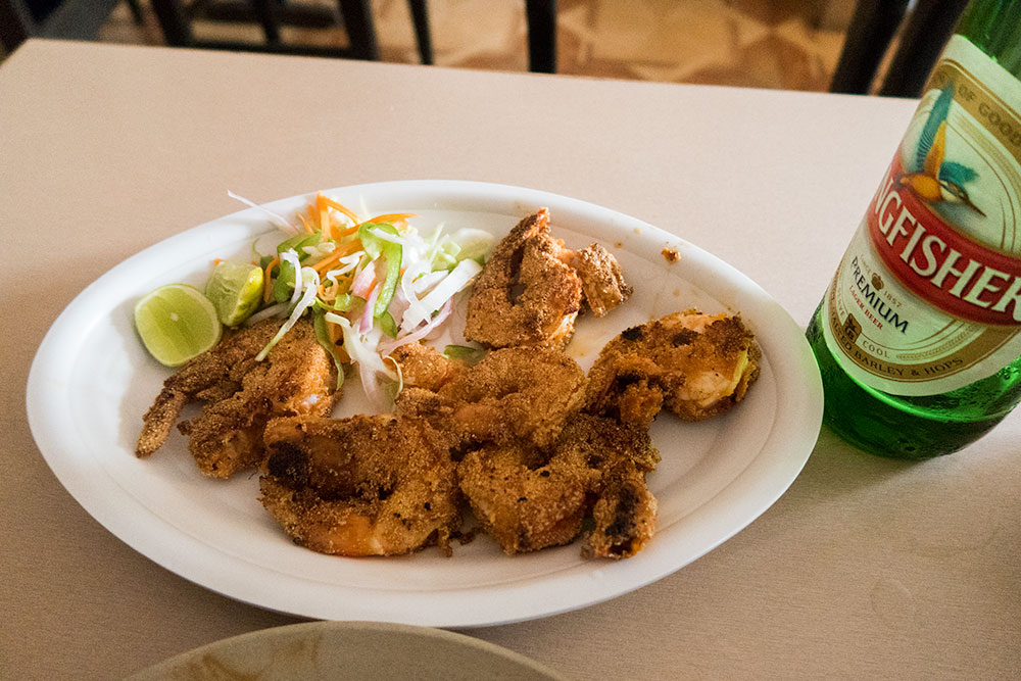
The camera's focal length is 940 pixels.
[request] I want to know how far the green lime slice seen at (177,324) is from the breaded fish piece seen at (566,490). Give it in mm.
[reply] 182
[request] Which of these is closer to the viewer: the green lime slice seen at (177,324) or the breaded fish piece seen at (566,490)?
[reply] breaded fish piece
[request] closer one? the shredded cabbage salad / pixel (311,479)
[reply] pixel (311,479)
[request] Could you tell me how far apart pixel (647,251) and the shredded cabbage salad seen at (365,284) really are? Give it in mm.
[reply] 123
